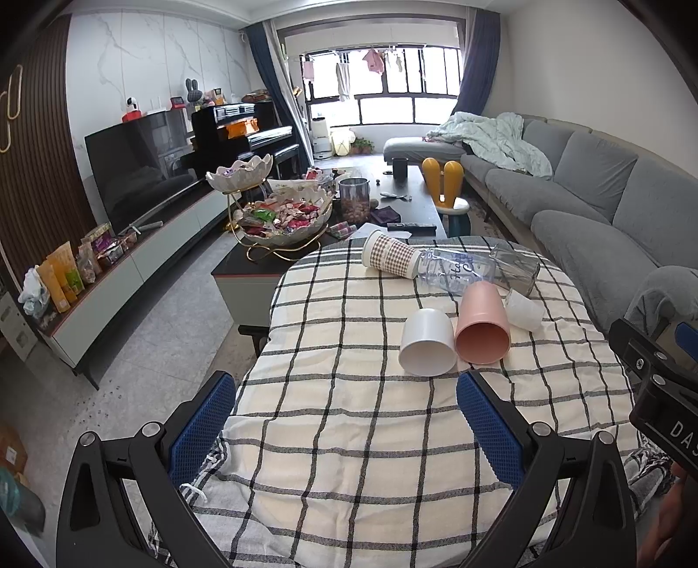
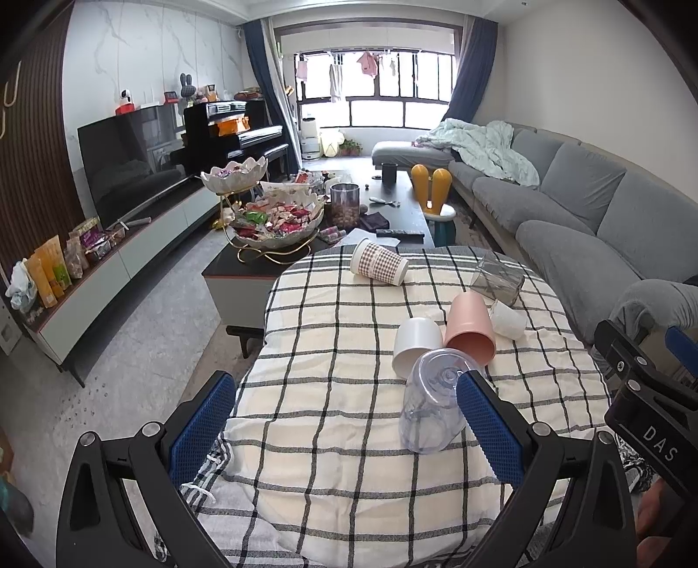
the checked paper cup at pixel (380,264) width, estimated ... 6.2 centimeters
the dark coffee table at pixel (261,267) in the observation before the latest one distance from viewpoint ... 72.0 centimeters
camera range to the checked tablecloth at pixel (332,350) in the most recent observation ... 38.2 centimeters
